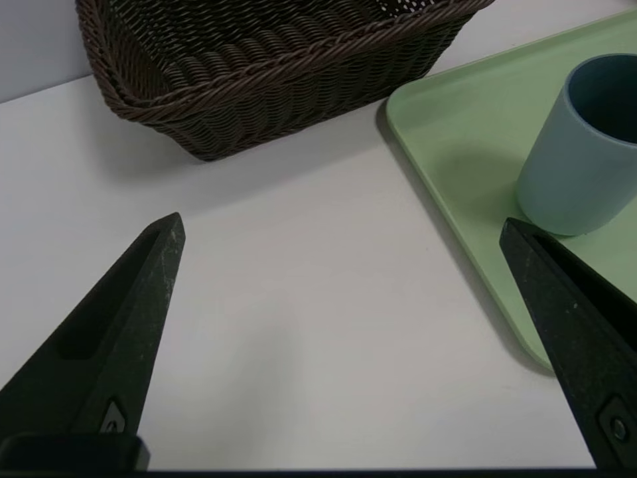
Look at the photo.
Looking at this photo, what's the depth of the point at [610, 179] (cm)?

24.2 centimeters

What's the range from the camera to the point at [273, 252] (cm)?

32.4 centimeters

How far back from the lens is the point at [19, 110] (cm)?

42.6 centimeters

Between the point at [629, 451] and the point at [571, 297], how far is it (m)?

0.029 meters

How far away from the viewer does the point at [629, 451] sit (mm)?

75 millimeters

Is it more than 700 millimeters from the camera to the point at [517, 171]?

Nope

